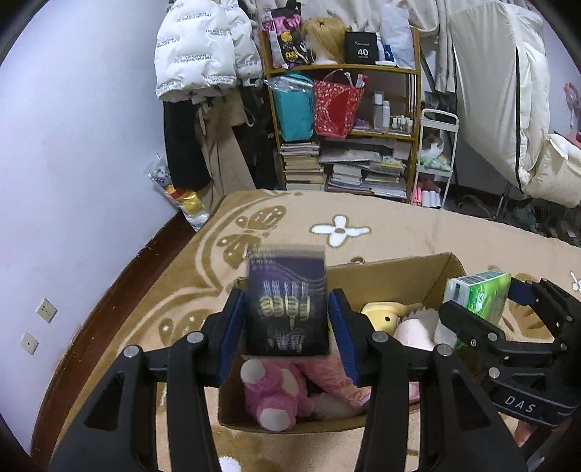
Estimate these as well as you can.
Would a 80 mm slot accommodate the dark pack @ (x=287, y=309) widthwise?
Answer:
Yep.
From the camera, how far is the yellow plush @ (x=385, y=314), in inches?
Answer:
9.0 in, roughly.
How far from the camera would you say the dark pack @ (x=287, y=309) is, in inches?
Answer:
Somewhere near 4.2 in.
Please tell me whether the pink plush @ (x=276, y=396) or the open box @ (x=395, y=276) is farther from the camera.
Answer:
The open box is farther.
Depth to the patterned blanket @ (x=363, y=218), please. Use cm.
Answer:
About 44.5 cm.
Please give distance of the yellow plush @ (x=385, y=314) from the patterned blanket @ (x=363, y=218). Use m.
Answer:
0.255 m
